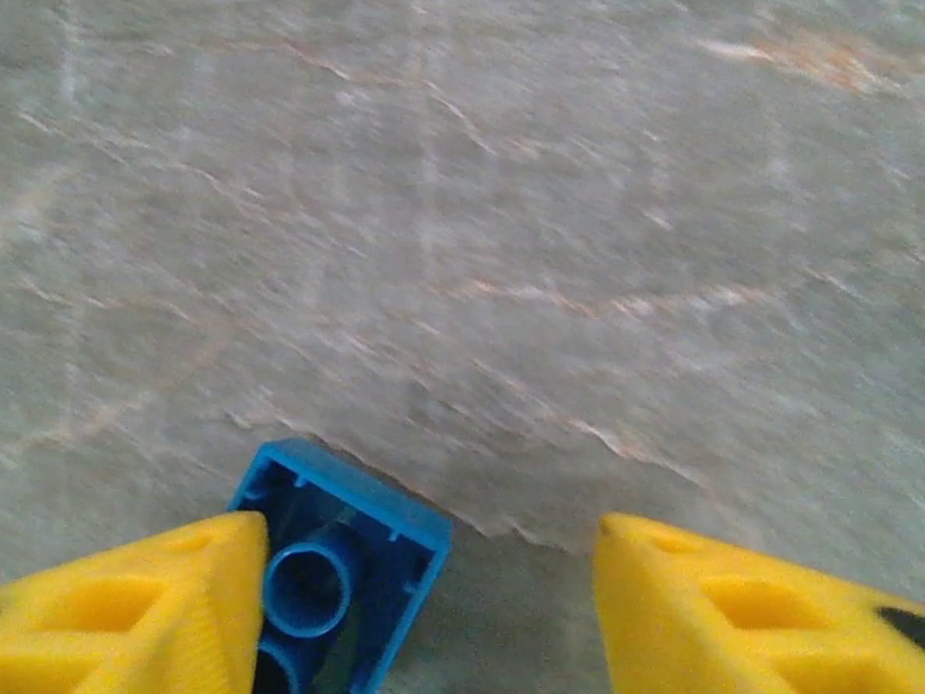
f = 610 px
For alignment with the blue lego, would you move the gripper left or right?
Left.
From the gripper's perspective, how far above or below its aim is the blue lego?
0.006 m down.
